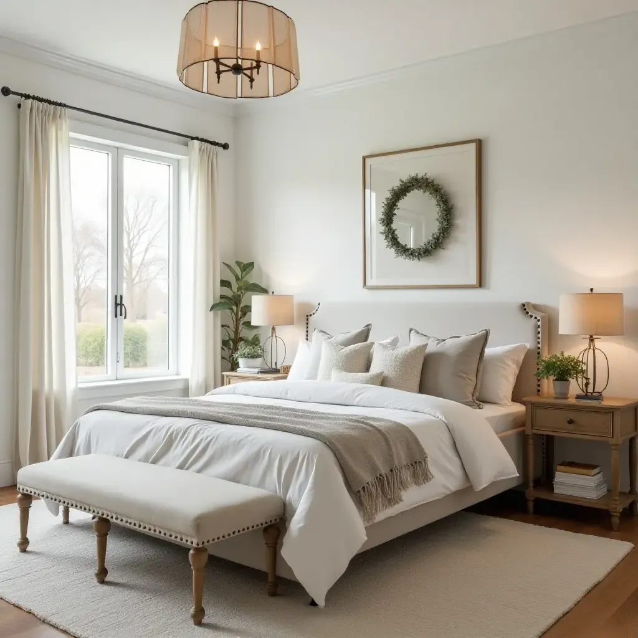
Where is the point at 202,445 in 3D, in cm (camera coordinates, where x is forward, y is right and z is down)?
(336, -54, 59)

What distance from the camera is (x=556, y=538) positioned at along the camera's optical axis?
12.3 feet

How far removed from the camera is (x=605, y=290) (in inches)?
174

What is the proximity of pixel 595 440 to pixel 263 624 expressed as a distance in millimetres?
2273

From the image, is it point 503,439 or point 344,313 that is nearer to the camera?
point 503,439

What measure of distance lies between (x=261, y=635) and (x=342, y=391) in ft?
5.72

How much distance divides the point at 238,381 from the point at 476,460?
8.55ft

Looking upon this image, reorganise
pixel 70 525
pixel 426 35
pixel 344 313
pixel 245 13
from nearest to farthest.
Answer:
pixel 245 13
pixel 70 525
pixel 426 35
pixel 344 313

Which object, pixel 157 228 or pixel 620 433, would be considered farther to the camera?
pixel 157 228

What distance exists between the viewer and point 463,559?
3.42 metres

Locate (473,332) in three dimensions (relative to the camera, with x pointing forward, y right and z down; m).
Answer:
(4.94, 1.06, 0.09)

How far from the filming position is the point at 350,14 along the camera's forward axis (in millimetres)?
4324

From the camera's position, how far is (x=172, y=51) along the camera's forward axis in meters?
5.02

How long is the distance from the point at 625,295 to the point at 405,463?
194 cm

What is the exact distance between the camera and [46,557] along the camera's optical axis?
11.2 ft

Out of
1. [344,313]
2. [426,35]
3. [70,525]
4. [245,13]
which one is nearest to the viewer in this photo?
[245,13]

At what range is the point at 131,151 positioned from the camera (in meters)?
5.78

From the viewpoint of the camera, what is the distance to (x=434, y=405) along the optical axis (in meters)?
3.82

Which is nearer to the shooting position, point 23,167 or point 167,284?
point 23,167

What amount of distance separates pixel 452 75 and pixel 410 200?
0.92 metres

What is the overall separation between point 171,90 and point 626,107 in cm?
345

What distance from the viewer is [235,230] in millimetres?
6535

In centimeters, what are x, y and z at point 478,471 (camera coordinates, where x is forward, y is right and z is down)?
(369, 81, 78)
